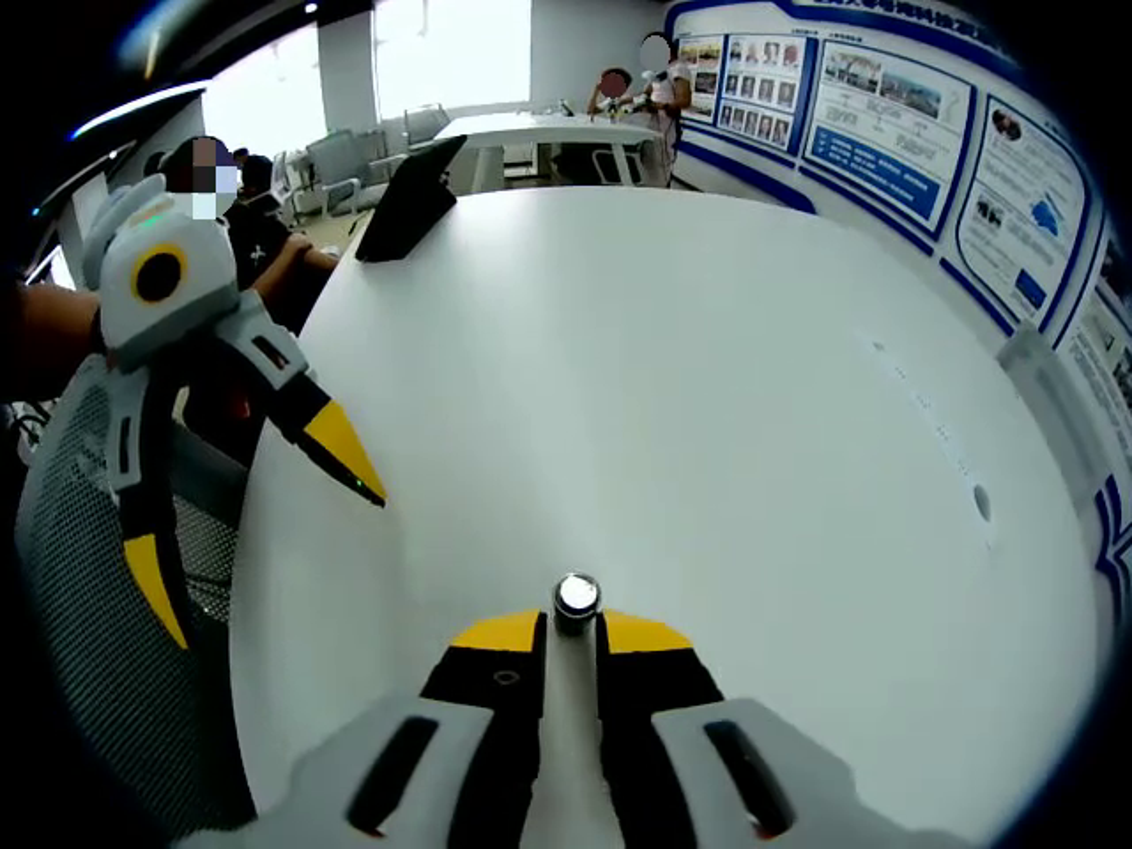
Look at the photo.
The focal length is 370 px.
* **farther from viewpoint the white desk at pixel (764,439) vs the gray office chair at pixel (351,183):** gray office chair
